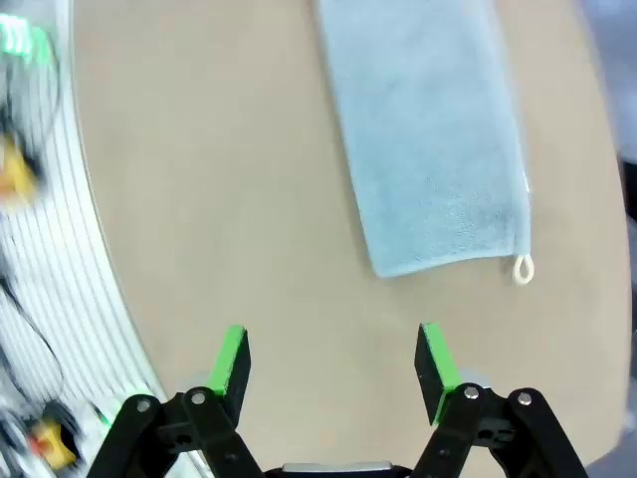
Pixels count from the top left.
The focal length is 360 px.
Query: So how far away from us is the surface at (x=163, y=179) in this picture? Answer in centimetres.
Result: Roughly 34.5 centimetres.
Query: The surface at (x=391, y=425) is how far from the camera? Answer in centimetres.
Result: I'd say 37.1 centimetres.
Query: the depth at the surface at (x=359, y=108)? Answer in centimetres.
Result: About 32.4 centimetres from the camera.
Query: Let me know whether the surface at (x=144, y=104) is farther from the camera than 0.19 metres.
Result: yes
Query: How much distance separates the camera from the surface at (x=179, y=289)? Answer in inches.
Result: It's about 14.2 inches away.
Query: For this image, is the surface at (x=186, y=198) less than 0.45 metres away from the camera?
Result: yes
